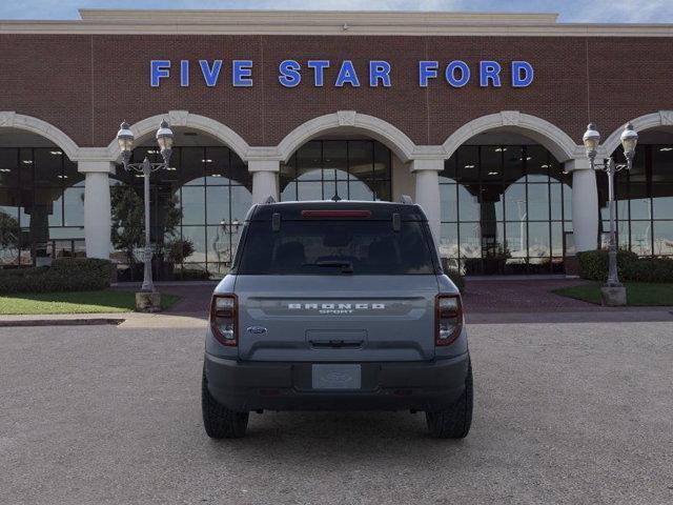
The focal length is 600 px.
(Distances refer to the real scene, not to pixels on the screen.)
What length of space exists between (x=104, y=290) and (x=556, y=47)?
65.9 feet

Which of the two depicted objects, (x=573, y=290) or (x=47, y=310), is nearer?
(x=47, y=310)

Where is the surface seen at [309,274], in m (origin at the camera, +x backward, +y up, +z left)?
(-4.47, -0.16, 0.20)

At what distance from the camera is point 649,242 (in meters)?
31.6

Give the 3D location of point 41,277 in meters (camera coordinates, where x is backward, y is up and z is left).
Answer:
(-20.39, -0.84, 10.04)

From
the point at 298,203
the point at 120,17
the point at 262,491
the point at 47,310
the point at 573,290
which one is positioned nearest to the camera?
the point at 262,491

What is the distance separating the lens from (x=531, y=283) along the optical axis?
2452 cm

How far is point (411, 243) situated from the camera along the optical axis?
4.64m

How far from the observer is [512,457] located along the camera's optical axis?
465 centimetres

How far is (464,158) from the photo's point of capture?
30266 mm

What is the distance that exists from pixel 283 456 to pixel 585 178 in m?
23.0

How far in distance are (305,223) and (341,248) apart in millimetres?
345

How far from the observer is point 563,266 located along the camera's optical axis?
3016 centimetres

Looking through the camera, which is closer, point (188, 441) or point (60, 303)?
point (188, 441)

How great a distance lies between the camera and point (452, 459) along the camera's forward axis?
15.0 feet

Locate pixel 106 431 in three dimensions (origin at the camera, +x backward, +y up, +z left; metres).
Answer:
(-5.43, -1.62, 2.08)

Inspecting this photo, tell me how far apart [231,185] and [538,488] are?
87.3 ft

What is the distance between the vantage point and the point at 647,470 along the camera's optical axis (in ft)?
14.2

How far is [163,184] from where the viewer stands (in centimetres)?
2959

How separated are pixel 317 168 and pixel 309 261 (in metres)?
25.2

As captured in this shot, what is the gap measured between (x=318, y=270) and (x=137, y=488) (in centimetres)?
195

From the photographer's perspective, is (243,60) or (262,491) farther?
(243,60)

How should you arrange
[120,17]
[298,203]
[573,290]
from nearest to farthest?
[298,203], [573,290], [120,17]
